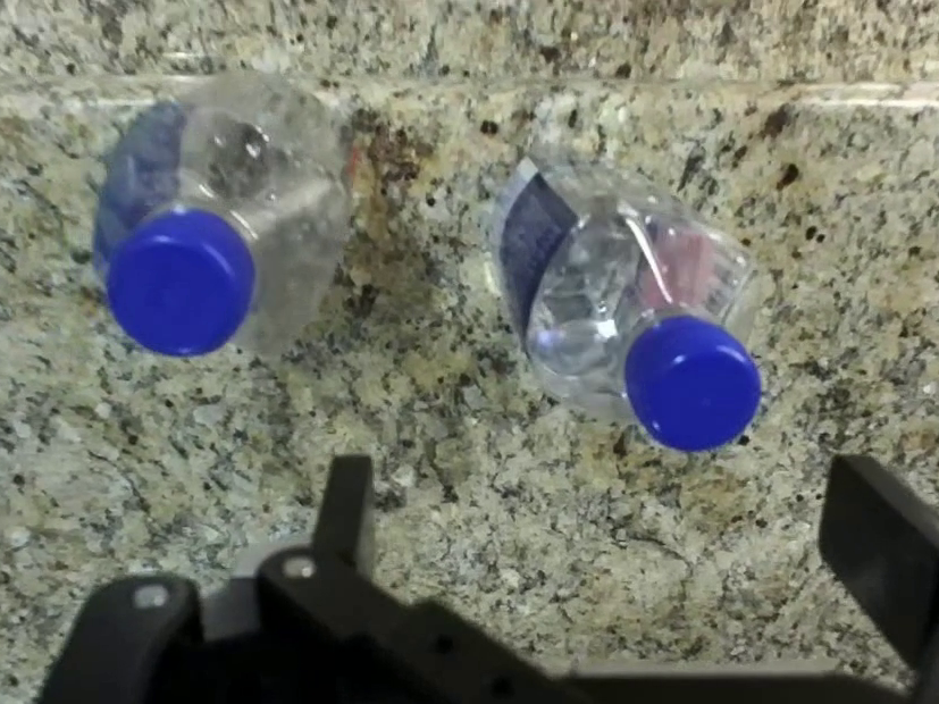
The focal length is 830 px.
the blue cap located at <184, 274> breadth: 3.3 cm
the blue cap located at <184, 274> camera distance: 18.0 cm
